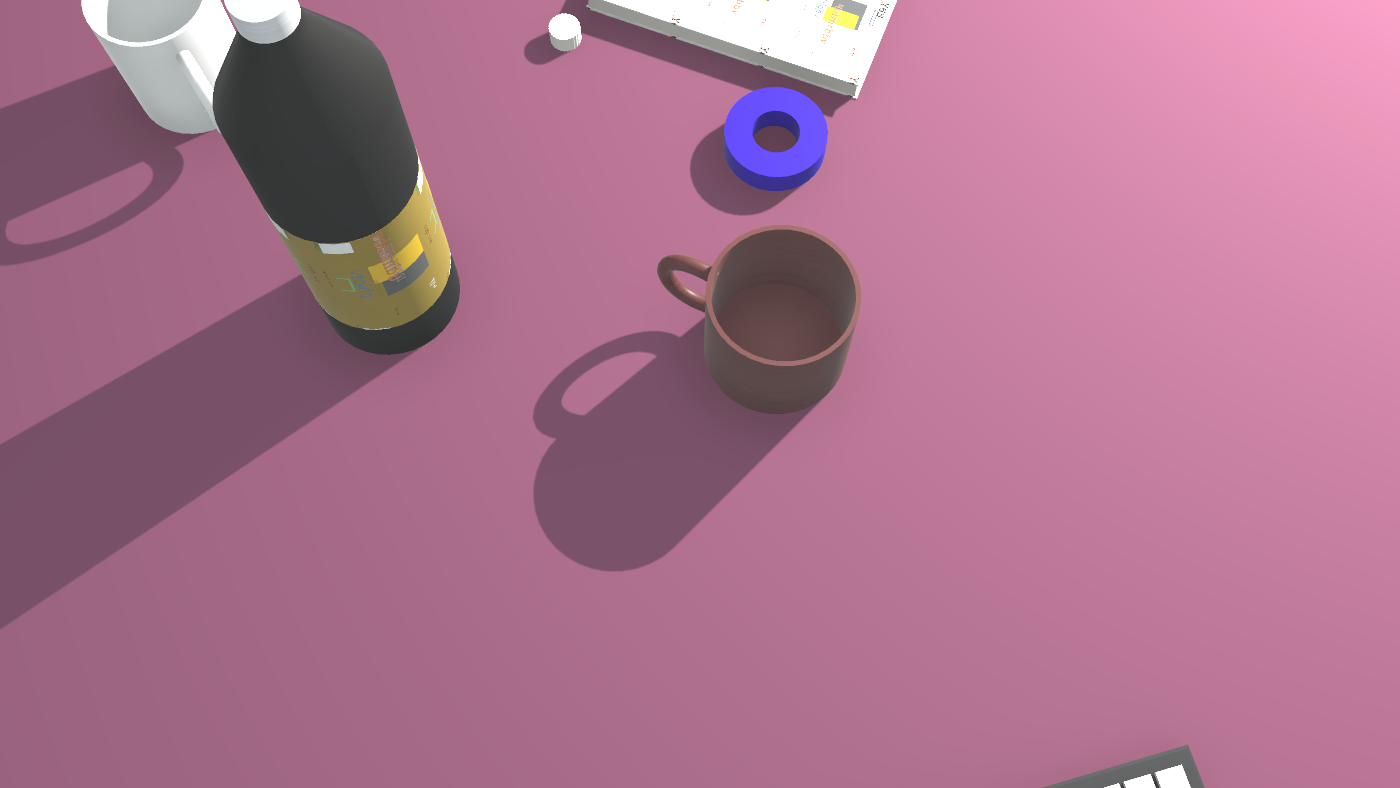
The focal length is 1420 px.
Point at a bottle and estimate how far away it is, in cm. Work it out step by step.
Pixel: (337, 173)
Endpoints: (257, 196), (413, 143)
Size in pixels = sqrt((413 - 257)^2 + (196 - 143)^2) = 165 px
Real size: about 8.4 cm
Depth = focal length * real size / size in pixels = 1420 * 8.4 / 165 = 72.3 cm
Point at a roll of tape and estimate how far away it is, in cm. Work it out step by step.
Pixel: (780, 114)
Endpoints: (724, 139), (827, 139)
Size in pixels = 827 - 724 = 103 px
Real size: about 6.8 cm
Depth = focal length * real size / size in pixels = 1420 * 6.8 / 103 = 93.7 cm
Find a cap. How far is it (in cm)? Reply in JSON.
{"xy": [565, 32], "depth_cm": 97.7}
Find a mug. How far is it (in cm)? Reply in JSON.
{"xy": [168, 60], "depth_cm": 88.5}
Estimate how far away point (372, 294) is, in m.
0.822
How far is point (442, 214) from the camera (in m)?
0.941
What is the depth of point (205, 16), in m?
0.882
